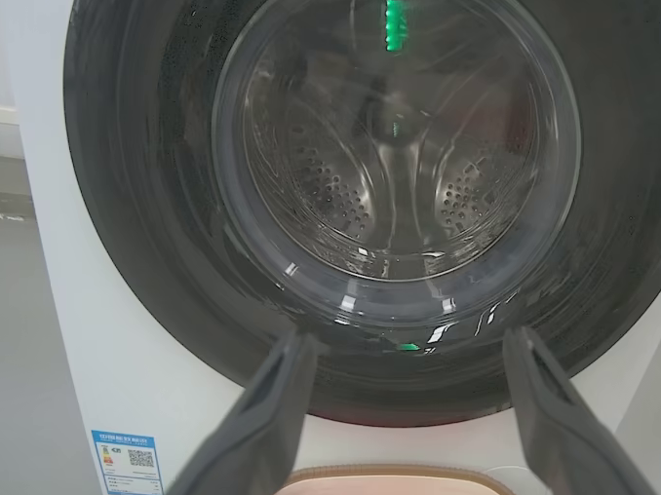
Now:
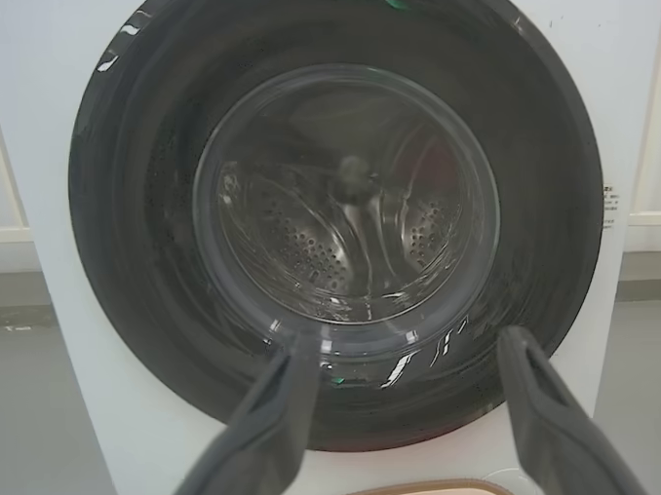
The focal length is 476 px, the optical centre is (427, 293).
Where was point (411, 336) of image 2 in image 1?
[448, 305]
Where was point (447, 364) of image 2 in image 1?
[481, 340]
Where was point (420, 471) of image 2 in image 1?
[419, 453]
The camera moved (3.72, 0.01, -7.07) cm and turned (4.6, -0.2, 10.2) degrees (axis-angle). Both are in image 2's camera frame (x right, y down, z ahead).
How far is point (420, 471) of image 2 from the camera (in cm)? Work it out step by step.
In image 1: (419, 453)
Lens distortion: small
With the camera's turn undone = (419, 453) rotated by (-4.6, 0.2, -10.2) degrees = (453, 495)
Shift in x = 453 - 420 = 33 px
Pixels from centre = 453 - 427 = 26 px
Depth = (focal length * move right - pixels from centre * move ahead) / shift = (476 * 3.72 - 26 * (-7.07)) / 33 = (1770.72 - (-183.82)) / 33 = 1954.54 / 33 = 59.2 cm
